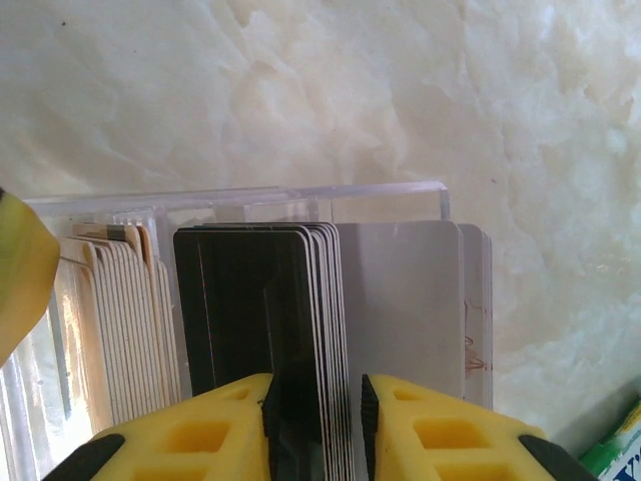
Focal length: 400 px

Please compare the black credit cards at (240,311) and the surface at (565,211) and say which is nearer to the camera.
black credit cards at (240,311)
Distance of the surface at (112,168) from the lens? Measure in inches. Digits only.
4.9
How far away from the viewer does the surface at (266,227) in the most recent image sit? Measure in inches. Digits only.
3.6
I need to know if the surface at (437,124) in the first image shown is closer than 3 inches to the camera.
No.
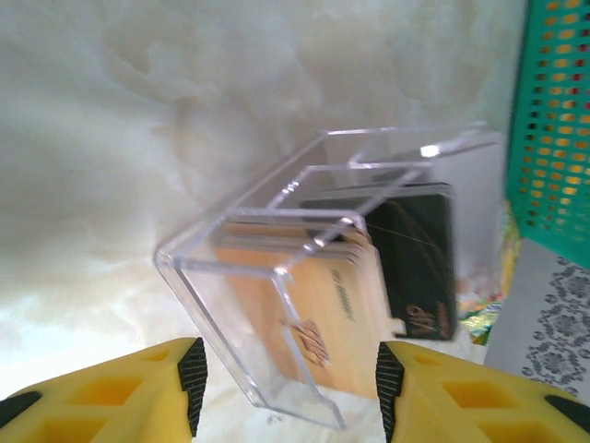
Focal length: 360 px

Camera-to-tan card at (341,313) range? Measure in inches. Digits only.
5.1
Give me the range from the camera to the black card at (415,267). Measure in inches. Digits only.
5.7
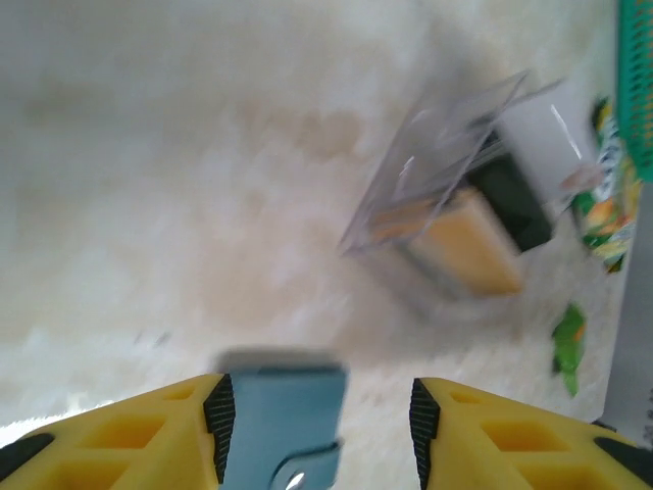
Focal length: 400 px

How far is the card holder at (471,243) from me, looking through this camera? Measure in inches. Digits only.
8.2
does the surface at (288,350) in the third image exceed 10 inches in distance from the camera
No.
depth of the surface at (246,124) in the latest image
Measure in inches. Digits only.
7.0
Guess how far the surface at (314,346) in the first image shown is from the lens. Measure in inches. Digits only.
3.2
